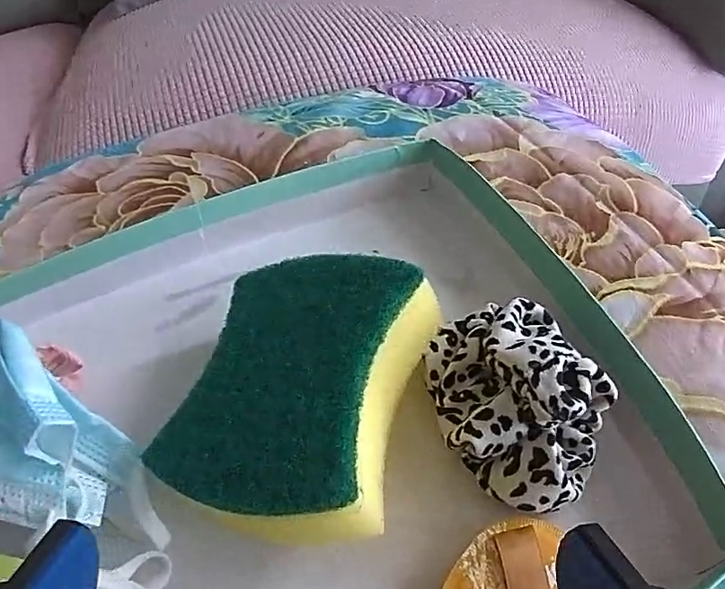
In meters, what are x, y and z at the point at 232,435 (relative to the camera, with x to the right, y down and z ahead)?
(-0.038, 0.042, 0.157)

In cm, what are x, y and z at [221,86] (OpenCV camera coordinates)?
(-11.2, -17.4, 42.4)

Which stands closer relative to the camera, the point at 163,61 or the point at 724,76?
the point at 163,61

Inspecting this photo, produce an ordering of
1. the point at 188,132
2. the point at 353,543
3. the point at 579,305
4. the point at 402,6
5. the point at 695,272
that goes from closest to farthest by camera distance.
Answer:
the point at 353,543
the point at 579,305
the point at 695,272
the point at 188,132
the point at 402,6

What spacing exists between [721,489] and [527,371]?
0.263ft

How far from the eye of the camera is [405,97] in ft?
1.23

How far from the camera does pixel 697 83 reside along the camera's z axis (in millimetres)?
536

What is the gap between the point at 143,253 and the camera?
0.24 meters

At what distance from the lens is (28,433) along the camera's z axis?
0.430ft

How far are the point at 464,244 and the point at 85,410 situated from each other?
0.18 metres

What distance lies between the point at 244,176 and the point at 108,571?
0.23 m

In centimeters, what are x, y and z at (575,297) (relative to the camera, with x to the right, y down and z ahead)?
(8.4, 0.0, 20.7)

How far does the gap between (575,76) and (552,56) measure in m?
0.03

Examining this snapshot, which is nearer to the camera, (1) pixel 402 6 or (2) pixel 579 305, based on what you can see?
(2) pixel 579 305

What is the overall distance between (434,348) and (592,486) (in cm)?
7.6

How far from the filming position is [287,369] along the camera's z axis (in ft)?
0.55

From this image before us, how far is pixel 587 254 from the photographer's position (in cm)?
24.9

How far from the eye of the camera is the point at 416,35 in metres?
0.47

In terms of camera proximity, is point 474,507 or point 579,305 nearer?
point 474,507

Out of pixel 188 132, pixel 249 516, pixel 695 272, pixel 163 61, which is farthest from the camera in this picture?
pixel 163 61

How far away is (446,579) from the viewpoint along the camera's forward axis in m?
0.16

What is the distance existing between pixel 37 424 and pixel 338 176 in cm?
17.9

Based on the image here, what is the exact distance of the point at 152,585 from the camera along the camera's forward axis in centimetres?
15.5
